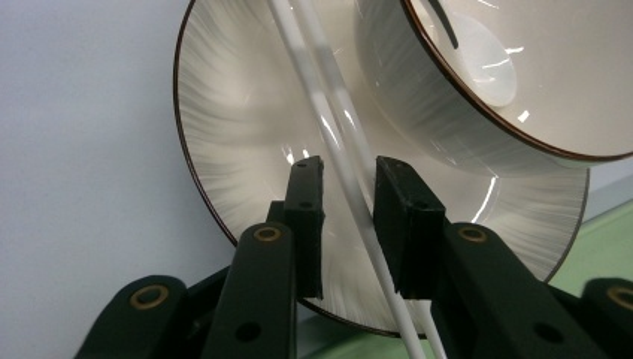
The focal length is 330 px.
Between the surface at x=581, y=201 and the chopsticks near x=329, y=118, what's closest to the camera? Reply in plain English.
Comparing the surface at x=581, y=201 with the chopsticks near x=329, y=118, the nearer to the camera is the chopsticks near x=329, y=118.
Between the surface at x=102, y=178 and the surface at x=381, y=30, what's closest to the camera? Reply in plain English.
Comparing the surface at x=102, y=178 with the surface at x=381, y=30, the nearer to the camera is the surface at x=381, y=30.
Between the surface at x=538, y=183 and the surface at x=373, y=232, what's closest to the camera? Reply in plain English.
Comparing the surface at x=538, y=183 with the surface at x=373, y=232, the nearer to the camera is the surface at x=373, y=232.
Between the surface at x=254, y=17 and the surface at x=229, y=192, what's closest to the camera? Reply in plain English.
Comparing the surface at x=254, y=17 with the surface at x=229, y=192, the nearer to the camera is the surface at x=229, y=192.
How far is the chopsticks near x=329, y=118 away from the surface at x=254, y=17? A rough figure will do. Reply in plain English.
The vector from the chopsticks near x=329, y=118 to the surface at x=254, y=17 has a length of 67 mm.
